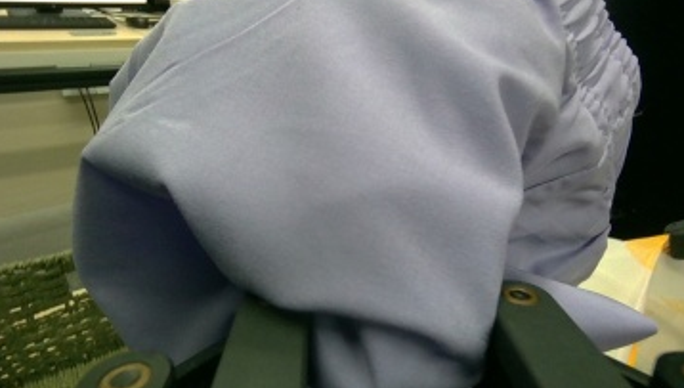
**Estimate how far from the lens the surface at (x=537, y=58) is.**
Measured from the camera, the surface at (x=537, y=58) is 8.1 centimetres away.

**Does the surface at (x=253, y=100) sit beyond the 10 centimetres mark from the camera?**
No.

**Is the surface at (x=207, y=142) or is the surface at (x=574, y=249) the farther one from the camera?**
Of the surface at (x=207, y=142) and the surface at (x=574, y=249), the more distant from the viewpoint is the surface at (x=574, y=249).

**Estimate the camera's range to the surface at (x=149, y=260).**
The distance between the lens and the surface at (x=149, y=260) is 8.7 centimetres.

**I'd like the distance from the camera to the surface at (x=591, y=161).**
The distance from the camera to the surface at (x=591, y=161) comes out to 9.3 centimetres.

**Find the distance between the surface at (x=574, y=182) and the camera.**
Along the camera's viewing axis, the surface at (x=574, y=182) is 9.4 centimetres out.

